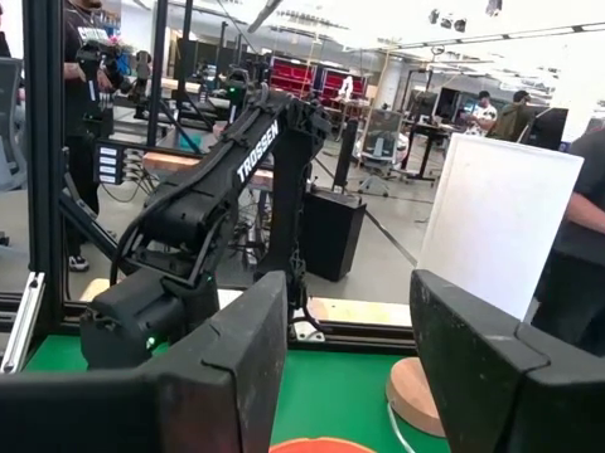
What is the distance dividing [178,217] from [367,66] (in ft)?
16.08

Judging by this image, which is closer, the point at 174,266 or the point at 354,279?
the point at 174,266

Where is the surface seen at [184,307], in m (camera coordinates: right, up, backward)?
(-0.104, -0.072, -0.362)

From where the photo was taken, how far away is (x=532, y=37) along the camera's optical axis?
425.6 cm

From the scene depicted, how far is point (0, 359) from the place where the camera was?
1.876 ft

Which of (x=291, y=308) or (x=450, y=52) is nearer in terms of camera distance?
(x=291, y=308)

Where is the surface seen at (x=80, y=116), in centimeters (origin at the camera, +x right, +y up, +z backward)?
(-105.0, 52.1, -192.5)

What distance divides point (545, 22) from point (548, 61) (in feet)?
1.28

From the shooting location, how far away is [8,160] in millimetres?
1987

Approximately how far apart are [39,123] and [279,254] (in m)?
0.37

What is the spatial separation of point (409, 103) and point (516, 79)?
1.18m

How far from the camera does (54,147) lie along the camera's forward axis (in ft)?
1.80

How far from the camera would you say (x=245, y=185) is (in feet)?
1.36

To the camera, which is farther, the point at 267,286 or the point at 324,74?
the point at 324,74

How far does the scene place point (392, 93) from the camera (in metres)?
4.90

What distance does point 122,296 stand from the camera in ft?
1.04

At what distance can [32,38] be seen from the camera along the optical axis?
1.631ft

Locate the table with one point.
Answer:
(334, 388)
